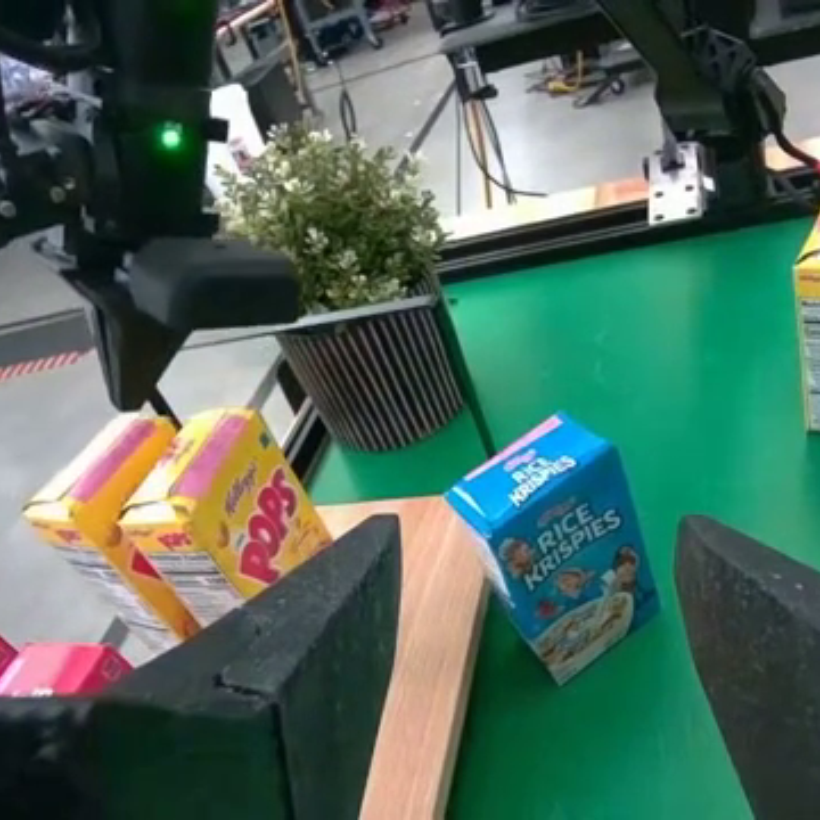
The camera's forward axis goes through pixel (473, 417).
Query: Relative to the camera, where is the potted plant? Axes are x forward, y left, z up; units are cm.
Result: (48.1, 9.5, 13.9)
